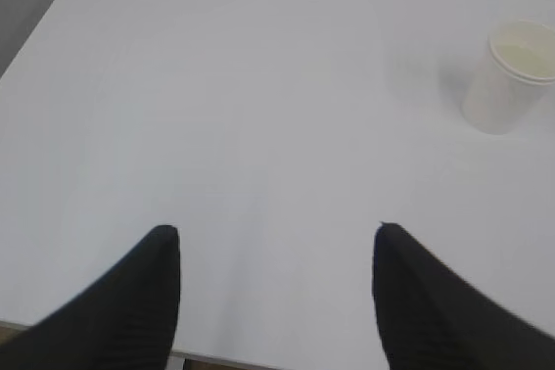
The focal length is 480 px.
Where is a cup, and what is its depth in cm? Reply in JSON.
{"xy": [528, 56], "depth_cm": 43.6}
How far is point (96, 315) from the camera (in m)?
0.08
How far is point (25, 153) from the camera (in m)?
0.41
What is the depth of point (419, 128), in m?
0.45
